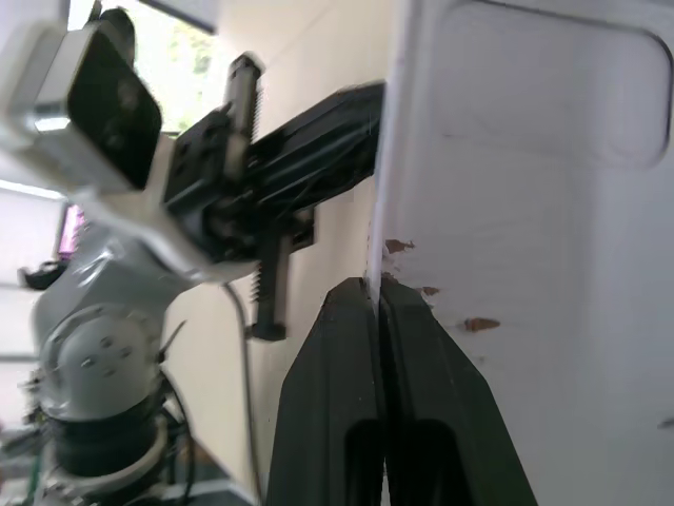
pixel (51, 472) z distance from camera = 213 mm.
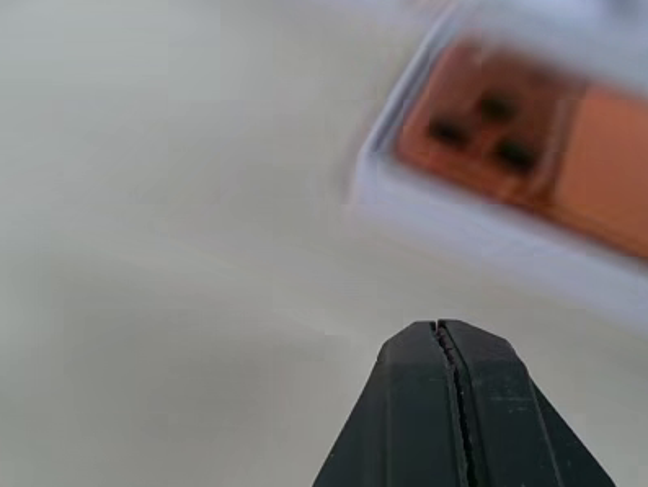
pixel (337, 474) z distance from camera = 64 mm.
